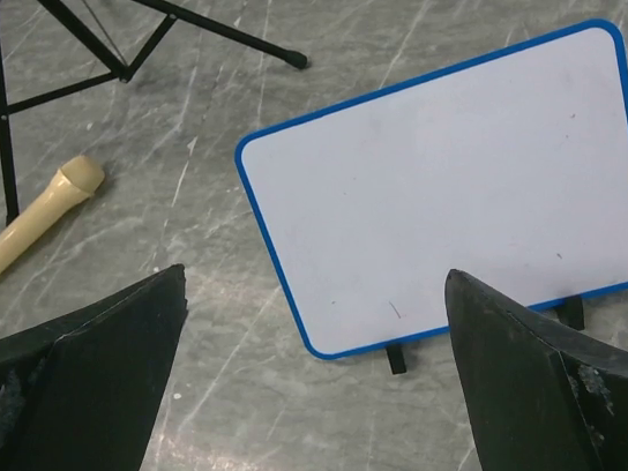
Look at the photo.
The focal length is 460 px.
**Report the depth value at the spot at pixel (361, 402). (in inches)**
16.4 in

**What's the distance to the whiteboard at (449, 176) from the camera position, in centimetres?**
35.2 cm

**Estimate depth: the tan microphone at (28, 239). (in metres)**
0.572 m

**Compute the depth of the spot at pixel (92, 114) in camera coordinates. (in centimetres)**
64.4 cm

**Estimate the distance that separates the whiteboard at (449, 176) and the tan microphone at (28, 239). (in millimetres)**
514 mm

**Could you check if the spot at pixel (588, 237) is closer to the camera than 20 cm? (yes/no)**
no

